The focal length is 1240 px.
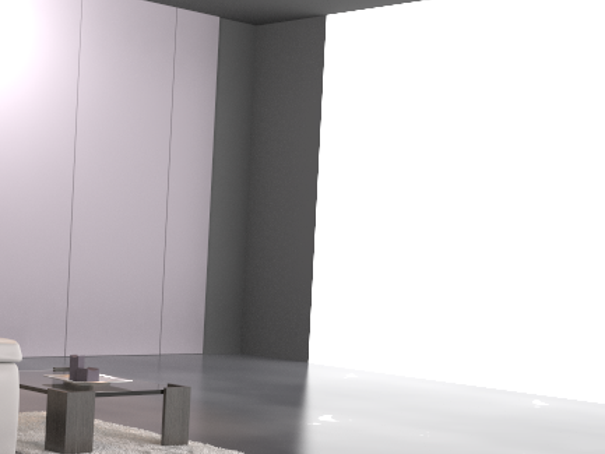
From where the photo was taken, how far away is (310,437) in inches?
245

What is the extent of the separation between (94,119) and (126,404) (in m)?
3.59

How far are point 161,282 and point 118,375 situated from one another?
1.98m

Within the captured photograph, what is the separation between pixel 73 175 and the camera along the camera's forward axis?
993cm

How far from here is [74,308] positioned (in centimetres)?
996

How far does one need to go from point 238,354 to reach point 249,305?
18.1 inches

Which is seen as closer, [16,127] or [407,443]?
[407,443]

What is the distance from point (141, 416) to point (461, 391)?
3.11 metres

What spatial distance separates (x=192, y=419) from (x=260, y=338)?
179 inches

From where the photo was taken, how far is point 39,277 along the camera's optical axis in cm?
971

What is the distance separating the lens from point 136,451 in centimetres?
536

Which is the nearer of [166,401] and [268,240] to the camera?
[166,401]

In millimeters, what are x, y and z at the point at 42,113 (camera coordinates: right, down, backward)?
(-2058, -898, -9705)

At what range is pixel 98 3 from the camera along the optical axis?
1008cm

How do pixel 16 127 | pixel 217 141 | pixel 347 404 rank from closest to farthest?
pixel 347 404 → pixel 16 127 → pixel 217 141

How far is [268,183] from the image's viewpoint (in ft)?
36.7

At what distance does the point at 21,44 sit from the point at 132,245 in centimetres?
193

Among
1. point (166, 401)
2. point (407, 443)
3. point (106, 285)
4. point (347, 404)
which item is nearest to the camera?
point (166, 401)

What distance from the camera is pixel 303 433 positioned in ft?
20.9

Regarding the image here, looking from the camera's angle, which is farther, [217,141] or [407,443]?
[217,141]

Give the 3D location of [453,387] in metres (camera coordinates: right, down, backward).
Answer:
(1.11, 1.19, -9.26)

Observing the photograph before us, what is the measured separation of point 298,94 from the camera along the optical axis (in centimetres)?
1099

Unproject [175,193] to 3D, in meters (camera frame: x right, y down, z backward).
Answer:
(-1.11, -0.29, -10.71)
